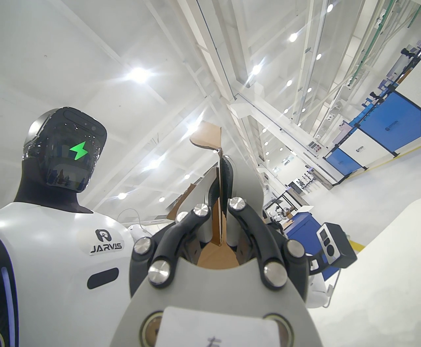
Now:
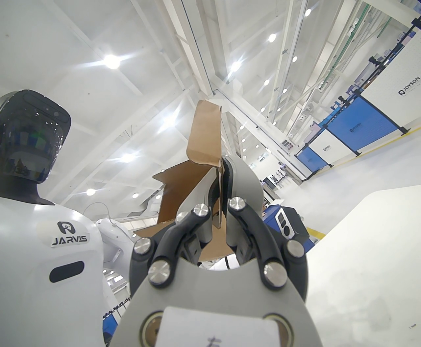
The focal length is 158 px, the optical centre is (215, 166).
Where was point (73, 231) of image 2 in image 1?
[109, 239]
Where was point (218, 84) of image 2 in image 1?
[239, 89]
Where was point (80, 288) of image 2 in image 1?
[114, 294]
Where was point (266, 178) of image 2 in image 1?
[292, 182]
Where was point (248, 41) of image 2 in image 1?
[268, 43]
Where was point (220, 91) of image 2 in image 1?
[241, 95]
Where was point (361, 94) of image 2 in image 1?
[396, 89]
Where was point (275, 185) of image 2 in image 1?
[302, 190]
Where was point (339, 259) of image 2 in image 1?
[381, 274]
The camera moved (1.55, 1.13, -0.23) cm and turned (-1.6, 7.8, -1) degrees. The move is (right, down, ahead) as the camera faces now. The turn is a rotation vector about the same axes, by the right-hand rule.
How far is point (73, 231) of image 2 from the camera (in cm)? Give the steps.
In image 1: (109, 239)
Lens distortion: too large to triangulate
Estimated depth ≈ 28.4 cm
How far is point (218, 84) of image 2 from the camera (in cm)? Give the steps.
In image 1: (239, 89)
Lens distortion: small
Without the rotation = (239, 89) rotated by (1.6, -7.8, 1) degrees = (219, 85)
Shift in x = 219 - 218 = 1 px, too small to triangulate
Estimated depth ≈ 397.6 cm
